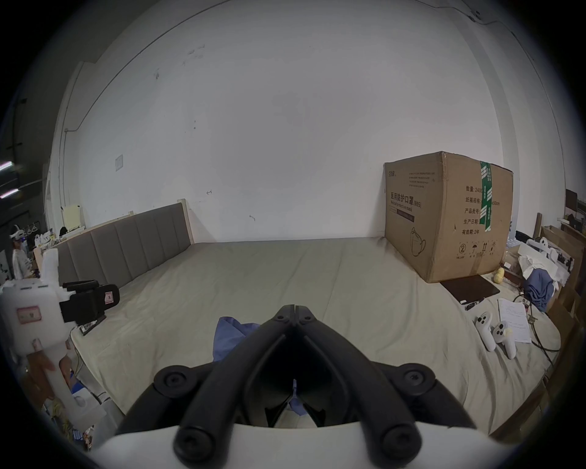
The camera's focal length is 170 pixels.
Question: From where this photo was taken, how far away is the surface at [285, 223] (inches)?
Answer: It's 46.0 in away.

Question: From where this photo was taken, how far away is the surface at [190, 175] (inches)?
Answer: It's 46.0 in away.

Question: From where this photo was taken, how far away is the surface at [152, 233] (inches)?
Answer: It's 35.0 in away.

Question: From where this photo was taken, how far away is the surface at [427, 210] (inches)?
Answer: It's 21.3 in away.

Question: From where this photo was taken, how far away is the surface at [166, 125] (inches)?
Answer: It's 41.7 in away.

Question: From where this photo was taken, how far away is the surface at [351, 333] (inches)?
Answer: It's 15.2 in away.

